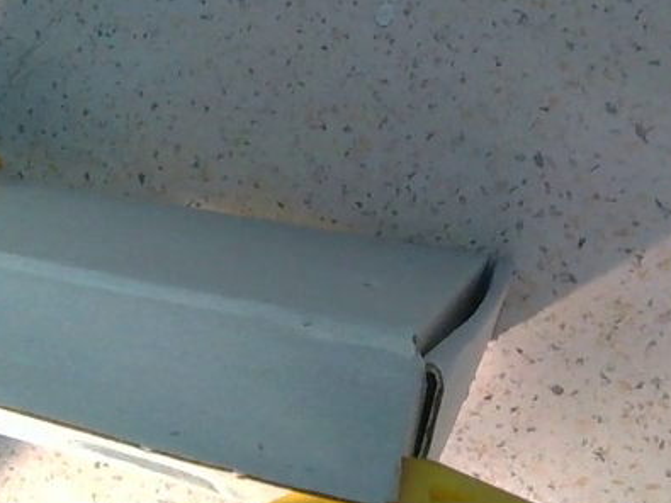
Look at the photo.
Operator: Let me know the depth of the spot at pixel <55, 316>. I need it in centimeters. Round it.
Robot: 10
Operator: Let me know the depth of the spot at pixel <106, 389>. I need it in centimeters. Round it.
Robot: 9
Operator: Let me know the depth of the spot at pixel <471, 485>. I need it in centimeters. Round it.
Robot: 8
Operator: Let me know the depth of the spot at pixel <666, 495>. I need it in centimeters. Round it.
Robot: 20
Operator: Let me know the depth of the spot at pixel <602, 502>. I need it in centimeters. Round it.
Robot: 21
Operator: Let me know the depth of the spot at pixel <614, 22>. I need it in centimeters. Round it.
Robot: 20
